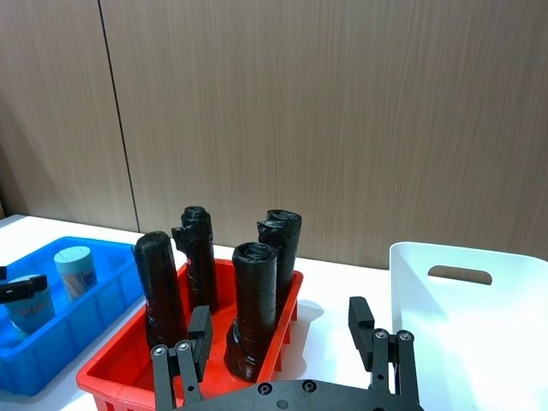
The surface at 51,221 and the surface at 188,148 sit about 44.8 cm from each other.
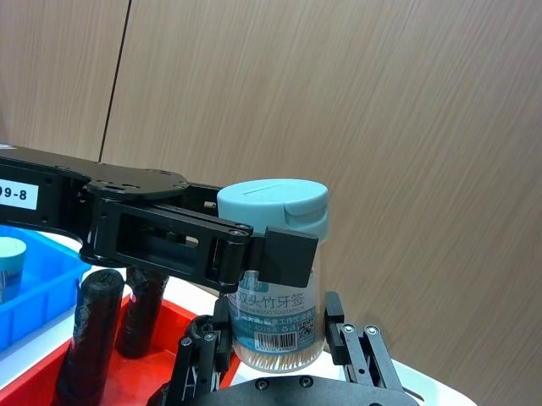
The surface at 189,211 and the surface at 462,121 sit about 47.7 cm from each other.
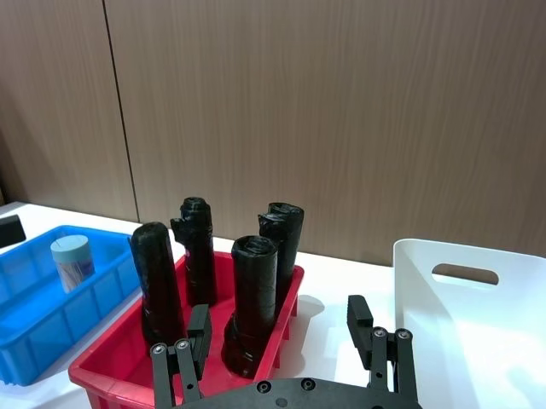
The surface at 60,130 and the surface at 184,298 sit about 51.3 cm from each other.
